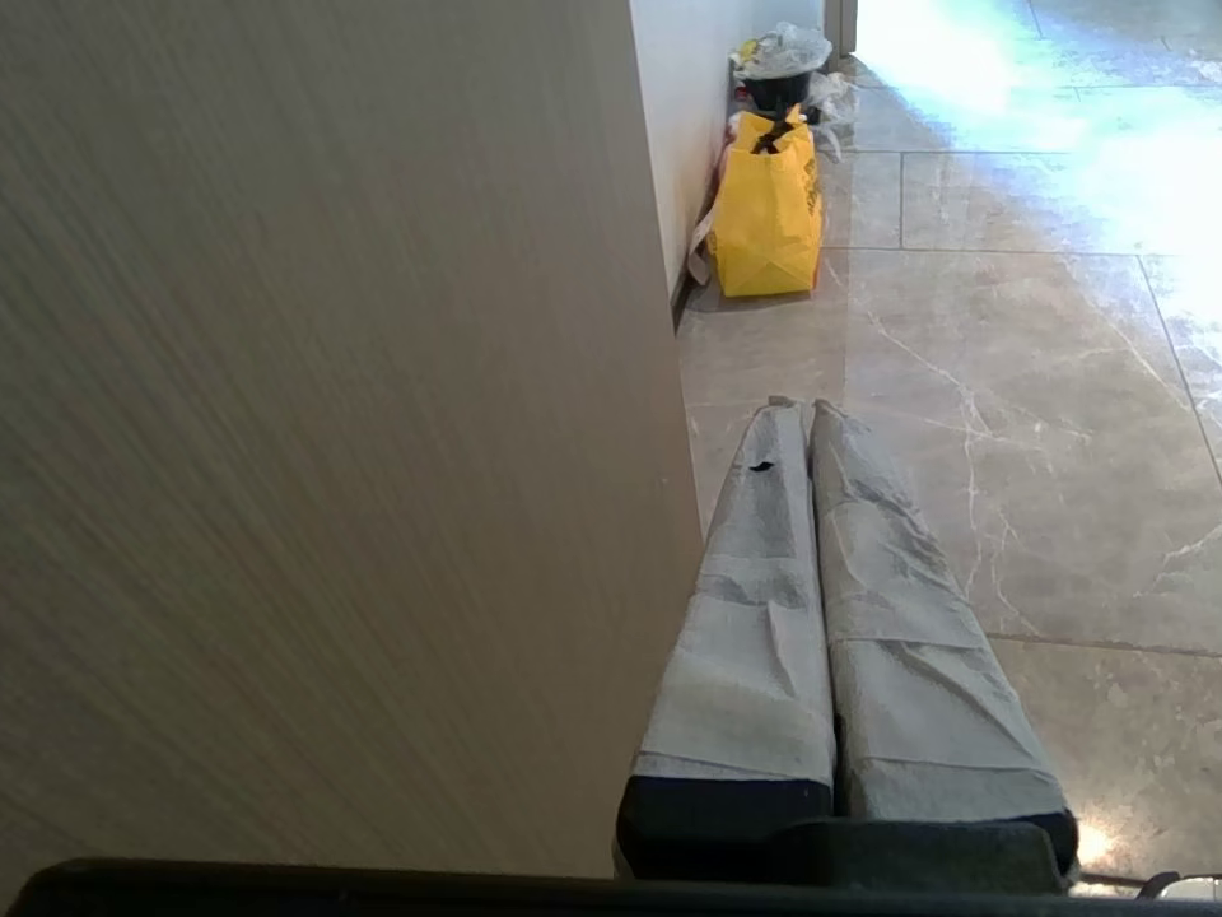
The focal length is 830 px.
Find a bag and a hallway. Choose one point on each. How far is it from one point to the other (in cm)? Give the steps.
Bag: at (768, 201), depth ≈ 127.4 cm
Hallway: at (1169, 310), depth ≈ 133.3 cm
Gap in the image plane ≈ 66.7 cm
Depth gap = 133.3 - 127.4 = 5.9 cm
Distance = √(gap in the image plane² + depth gap²) = √(66.7² + 5.9²) = 67.0 cm
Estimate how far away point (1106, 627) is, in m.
0.915
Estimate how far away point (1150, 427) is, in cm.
114.0
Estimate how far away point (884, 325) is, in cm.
134.5
